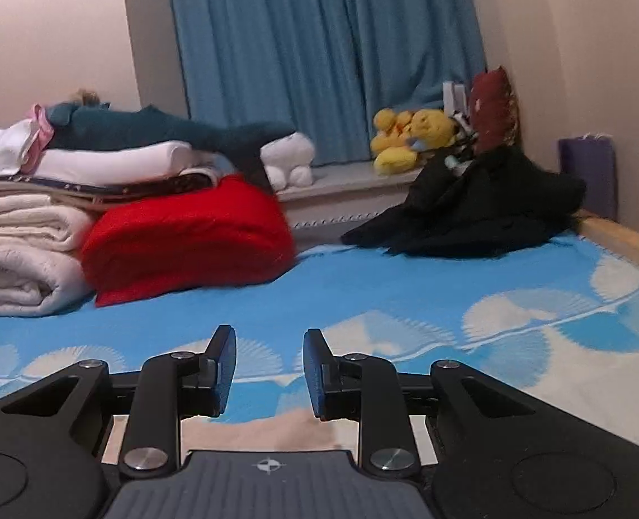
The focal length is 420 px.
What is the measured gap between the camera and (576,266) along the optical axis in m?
0.829

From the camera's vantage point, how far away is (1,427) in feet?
0.172

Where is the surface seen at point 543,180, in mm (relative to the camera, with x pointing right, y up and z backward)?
(598, 198, -979)

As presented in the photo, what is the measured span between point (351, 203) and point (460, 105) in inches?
33.35

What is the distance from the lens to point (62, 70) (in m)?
1.375

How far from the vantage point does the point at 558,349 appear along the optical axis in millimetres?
573

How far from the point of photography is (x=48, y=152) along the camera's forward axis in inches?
44.15

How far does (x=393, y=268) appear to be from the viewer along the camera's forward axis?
1.045 m

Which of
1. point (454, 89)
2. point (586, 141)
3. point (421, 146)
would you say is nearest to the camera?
point (586, 141)

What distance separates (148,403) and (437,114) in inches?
66.88

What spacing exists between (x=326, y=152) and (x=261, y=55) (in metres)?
0.639

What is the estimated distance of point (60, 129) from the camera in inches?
44.51

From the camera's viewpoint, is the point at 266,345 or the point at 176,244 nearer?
the point at 266,345

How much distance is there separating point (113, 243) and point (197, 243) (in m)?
0.233

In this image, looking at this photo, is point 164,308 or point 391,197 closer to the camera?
point 164,308

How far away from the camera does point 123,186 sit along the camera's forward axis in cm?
109.7

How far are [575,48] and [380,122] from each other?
3.012 feet

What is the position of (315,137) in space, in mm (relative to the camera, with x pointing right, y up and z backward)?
(-17, 651, -2163)

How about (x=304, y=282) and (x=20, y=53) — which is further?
(x=20, y=53)

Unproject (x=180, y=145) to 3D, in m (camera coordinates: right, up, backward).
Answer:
(-0.398, 0.330, -1.126)

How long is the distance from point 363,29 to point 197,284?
1705mm

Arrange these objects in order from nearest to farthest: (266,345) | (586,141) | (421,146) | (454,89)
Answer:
1. (266,345)
2. (586,141)
3. (421,146)
4. (454,89)

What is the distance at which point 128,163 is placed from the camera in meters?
1.085
